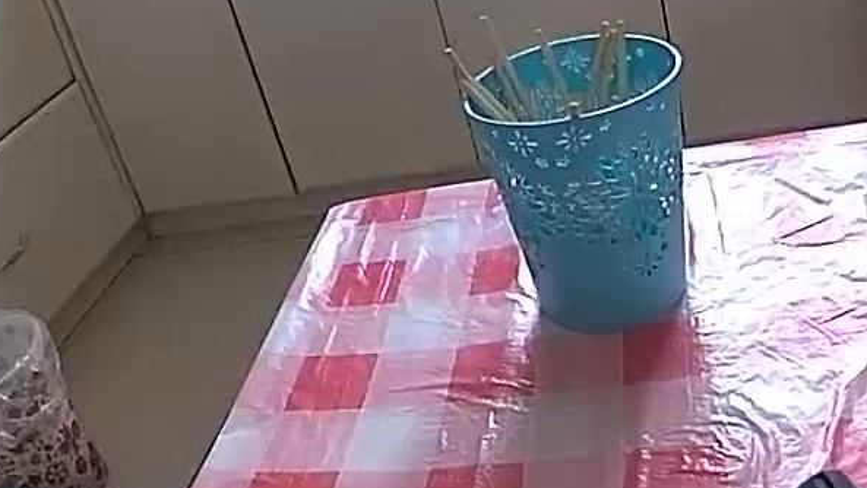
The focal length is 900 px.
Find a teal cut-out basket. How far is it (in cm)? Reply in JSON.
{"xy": [589, 186], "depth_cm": 50.5}
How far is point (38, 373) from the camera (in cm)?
110.4
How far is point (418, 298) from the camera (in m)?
0.654
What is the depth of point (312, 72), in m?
1.594
